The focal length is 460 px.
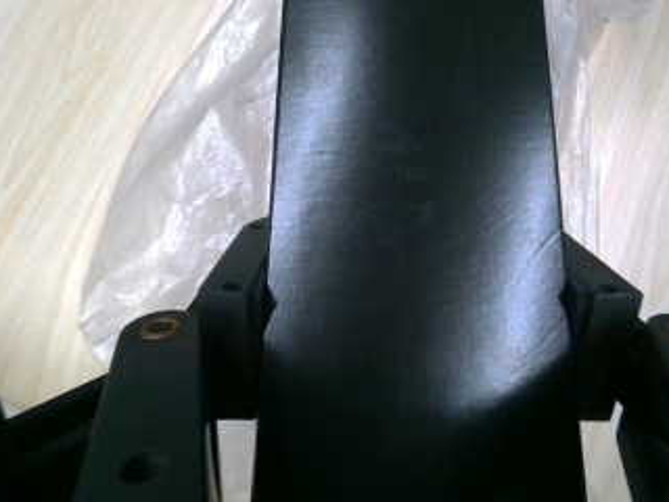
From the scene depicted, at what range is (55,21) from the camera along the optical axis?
0.298 meters

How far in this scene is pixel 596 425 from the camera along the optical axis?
223 mm

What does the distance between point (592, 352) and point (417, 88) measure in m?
0.059

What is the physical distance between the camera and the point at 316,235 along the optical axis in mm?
84

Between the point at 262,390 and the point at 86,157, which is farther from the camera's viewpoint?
the point at 86,157

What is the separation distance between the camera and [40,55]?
0.964 feet

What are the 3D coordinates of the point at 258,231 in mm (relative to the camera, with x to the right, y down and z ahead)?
(-16, -4, 100)

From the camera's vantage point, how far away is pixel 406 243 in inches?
3.25

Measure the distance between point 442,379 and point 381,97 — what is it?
55 mm

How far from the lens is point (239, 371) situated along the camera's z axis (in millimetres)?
81

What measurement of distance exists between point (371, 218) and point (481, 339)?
29mm

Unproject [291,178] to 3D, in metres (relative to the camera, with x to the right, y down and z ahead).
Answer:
(-0.008, -0.014, 0.087)

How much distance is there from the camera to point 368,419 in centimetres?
7.6

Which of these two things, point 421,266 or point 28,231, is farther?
point 28,231

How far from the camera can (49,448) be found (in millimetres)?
68

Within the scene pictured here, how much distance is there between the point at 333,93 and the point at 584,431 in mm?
222

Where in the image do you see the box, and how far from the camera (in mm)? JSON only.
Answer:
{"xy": [417, 210], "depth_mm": 84}

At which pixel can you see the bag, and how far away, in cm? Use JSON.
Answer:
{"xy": [176, 197], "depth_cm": 20.9}
